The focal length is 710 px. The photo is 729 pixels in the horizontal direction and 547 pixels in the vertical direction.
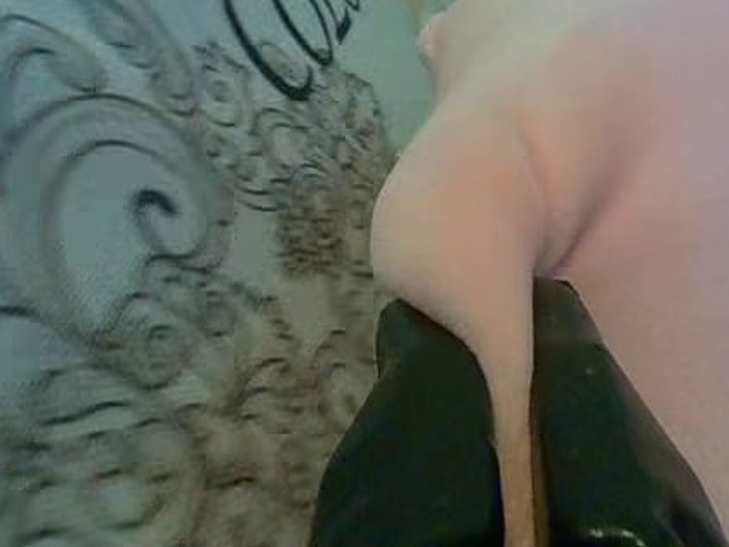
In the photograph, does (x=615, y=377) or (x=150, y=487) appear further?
(x=150, y=487)

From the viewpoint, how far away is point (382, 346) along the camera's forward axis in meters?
0.08

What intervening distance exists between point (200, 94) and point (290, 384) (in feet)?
0.30

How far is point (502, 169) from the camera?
0.299 feet

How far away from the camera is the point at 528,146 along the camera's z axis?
96 millimetres

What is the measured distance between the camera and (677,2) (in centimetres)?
11.5

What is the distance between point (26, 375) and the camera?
13.4cm

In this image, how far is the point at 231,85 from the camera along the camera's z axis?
239 mm

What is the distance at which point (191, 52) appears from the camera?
0.731ft

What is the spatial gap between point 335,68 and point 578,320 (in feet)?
0.88

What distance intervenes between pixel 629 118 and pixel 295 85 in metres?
0.20

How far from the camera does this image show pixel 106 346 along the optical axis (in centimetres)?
15.3

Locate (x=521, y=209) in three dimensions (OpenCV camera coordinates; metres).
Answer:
(0.020, -0.008, 0.089)

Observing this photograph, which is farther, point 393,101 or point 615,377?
point 393,101

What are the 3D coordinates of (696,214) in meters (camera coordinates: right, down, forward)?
(0.049, -0.009, 0.099)

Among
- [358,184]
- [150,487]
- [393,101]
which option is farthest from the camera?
[393,101]

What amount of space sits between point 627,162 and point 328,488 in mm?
69

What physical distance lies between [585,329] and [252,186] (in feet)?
0.55

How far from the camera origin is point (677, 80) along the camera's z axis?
0.11 m

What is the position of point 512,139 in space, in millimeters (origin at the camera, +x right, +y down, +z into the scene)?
(20, -18, 96)

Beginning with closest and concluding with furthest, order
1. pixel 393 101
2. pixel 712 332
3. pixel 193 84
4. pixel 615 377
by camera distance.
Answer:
pixel 615 377
pixel 712 332
pixel 193 84
pixel 393 101

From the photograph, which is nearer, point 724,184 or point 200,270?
point 724,184

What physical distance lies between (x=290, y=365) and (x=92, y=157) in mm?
78
